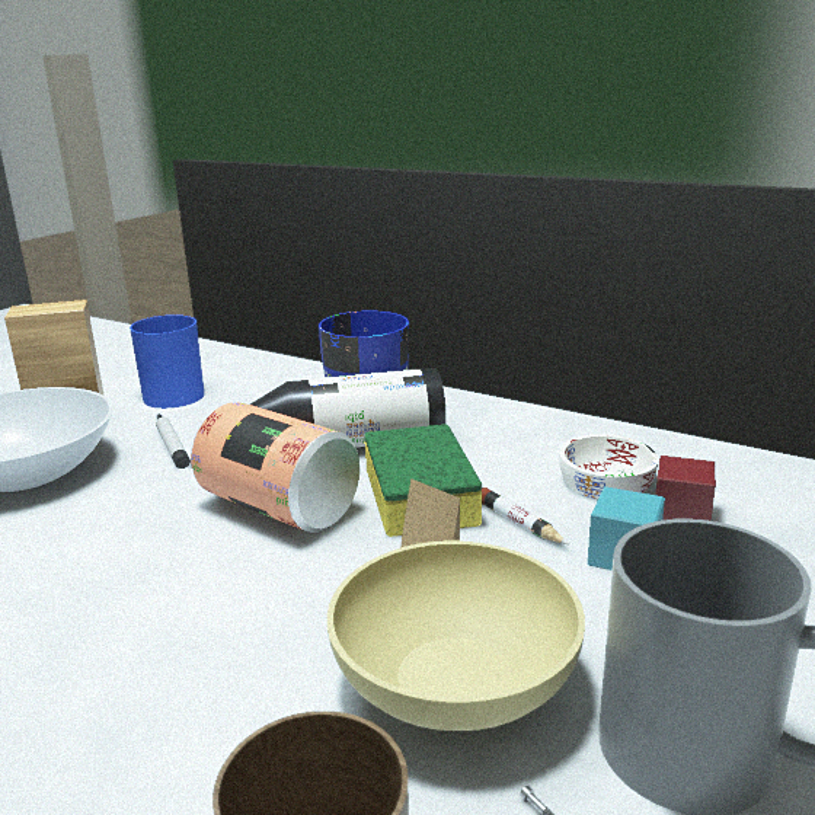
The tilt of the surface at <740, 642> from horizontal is 90°.
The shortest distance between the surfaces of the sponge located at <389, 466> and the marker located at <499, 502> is 0.4 cm.
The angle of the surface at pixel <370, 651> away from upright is 51°.
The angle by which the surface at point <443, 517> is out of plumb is 15°.
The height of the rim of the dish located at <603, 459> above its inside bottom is 2.1 cm.
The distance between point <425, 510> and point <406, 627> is 9.9 cm.
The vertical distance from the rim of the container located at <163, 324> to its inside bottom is 7.6 cm.
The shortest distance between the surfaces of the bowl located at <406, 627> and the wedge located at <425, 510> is 4.5 cm.
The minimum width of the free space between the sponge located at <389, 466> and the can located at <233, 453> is 1.1 cm.
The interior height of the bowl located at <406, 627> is 4.3 cm.
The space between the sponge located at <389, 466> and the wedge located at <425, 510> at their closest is 0.6 cm.
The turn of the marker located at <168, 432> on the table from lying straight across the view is 64°.
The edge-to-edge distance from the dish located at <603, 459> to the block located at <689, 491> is 0.6 cm.
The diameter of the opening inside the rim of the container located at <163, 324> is 6.1 cm.
